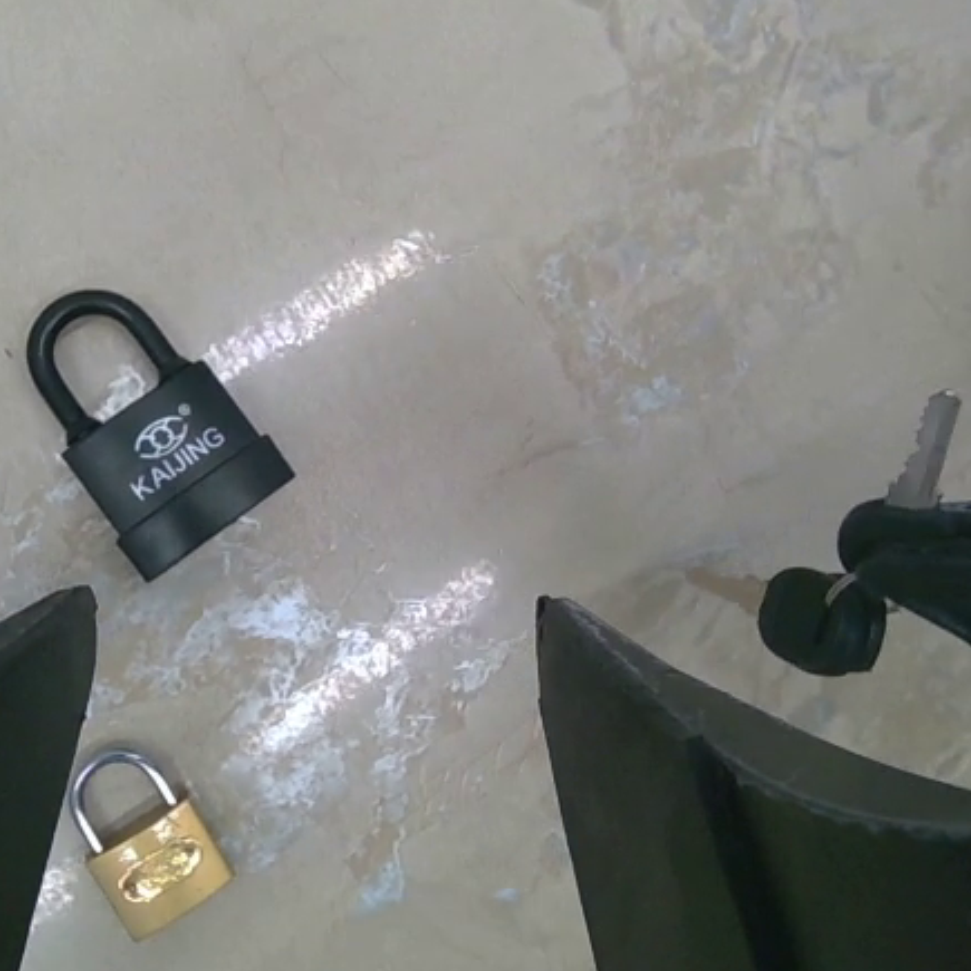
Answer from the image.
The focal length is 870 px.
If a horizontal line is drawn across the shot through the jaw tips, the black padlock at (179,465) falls above it.
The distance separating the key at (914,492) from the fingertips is 15 cm.
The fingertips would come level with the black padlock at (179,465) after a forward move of 9 cm.
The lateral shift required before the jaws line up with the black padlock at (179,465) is 5 cm left.
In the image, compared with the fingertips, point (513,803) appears lower.
